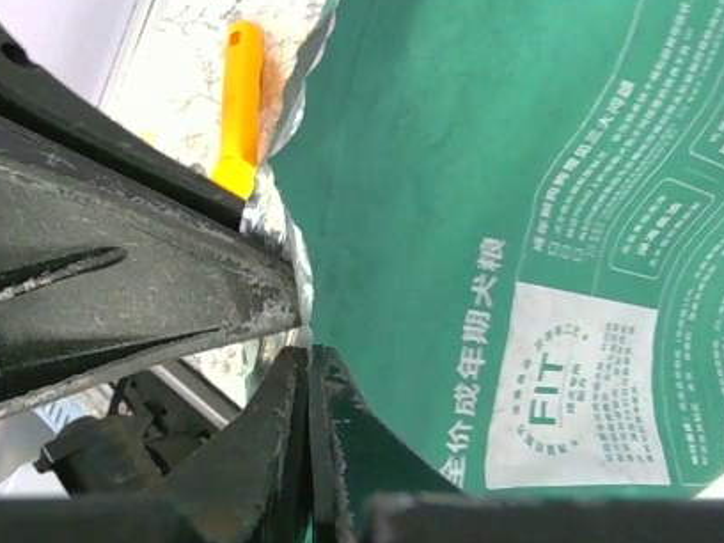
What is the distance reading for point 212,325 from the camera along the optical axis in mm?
146

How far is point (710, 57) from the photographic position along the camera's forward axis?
20.0 centimetres

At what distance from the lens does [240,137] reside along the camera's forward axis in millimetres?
552

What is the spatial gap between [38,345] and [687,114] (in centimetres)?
17.0

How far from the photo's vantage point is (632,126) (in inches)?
7.83

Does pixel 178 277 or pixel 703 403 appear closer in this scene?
pixel 178 277

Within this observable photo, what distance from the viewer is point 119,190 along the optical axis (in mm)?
136

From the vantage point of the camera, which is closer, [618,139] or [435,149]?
[435,149]

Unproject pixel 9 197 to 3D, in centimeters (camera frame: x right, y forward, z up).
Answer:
(-6.4, 13.6, 1.3)

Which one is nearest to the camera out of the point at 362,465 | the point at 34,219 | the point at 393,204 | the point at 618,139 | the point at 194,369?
the point at 362,465

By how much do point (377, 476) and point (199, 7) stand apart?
1.959 feet

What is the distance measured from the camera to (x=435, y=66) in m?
0.16

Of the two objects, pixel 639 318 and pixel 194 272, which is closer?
pixel 194 272

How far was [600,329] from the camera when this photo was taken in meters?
0.22

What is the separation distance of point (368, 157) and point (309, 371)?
0.170ft

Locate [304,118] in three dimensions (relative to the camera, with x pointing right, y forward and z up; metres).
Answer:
(-0.011, 0.146, 0.029)

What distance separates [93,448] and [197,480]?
17.79 inches

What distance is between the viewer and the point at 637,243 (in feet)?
0.73

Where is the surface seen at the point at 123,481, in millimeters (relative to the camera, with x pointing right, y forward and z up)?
(-156, 491, -137)

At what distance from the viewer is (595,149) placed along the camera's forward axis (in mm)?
197

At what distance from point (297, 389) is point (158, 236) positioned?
42 millimetres

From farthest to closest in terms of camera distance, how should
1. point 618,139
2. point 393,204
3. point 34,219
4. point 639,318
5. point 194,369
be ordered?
point 194,369, point 639,318, point 618,139, point 393,204, point 34,219
